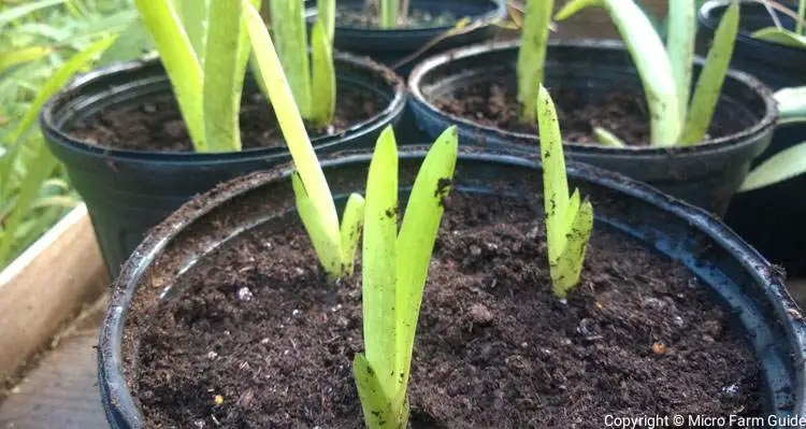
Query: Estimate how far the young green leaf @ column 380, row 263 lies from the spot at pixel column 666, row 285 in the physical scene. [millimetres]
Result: 137
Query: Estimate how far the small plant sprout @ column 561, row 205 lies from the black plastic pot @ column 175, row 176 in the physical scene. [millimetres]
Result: 174
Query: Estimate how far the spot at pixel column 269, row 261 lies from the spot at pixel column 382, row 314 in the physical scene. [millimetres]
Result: 106
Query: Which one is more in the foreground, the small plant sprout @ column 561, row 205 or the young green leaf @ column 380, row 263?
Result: young green leaf
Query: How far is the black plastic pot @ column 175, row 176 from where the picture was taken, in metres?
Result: 0.462
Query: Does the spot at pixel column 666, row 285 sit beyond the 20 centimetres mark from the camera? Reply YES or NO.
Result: YES
